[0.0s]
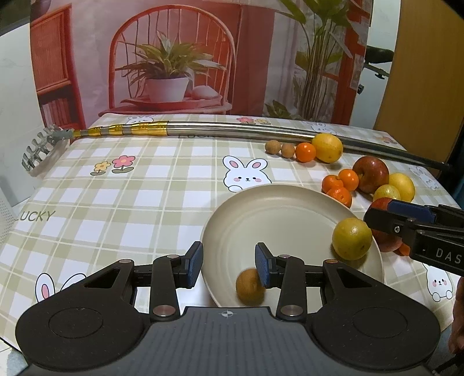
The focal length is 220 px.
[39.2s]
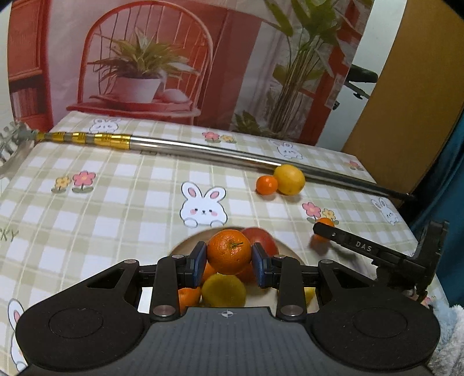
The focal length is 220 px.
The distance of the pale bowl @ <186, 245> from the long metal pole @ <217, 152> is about 9.2 in.
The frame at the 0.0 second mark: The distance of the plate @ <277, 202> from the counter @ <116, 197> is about 9.1 in.
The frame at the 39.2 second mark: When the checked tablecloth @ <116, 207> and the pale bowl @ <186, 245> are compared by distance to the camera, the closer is the pale bowl.
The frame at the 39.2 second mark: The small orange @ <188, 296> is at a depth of 8.0 in.
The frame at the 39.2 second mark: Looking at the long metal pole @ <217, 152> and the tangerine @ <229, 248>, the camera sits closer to the tangerine.
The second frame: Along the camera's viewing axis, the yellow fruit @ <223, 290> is 7.9 in out.
